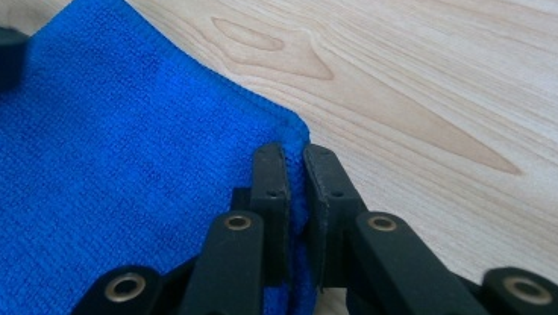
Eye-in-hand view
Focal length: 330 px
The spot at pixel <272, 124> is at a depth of 100 mm.
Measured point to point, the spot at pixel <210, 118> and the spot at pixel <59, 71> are 51 mm apart.
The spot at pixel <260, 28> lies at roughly 143 mm from the camera.
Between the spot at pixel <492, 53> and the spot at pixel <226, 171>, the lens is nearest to the spot at pixel <226, 171>.
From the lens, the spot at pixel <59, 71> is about 101 mm away.
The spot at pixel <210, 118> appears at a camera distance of 100 mm.
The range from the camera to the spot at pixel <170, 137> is 99 mm.
